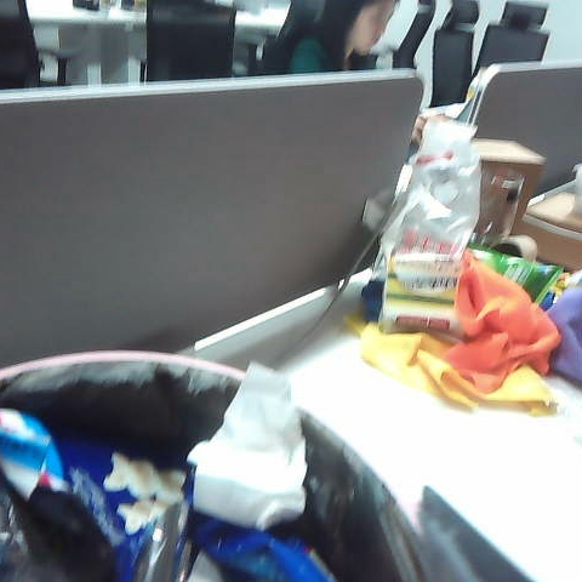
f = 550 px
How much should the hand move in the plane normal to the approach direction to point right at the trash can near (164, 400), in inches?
1.6 in to the left / 4.3 in down
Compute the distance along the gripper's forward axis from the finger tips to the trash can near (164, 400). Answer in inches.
6.2 in
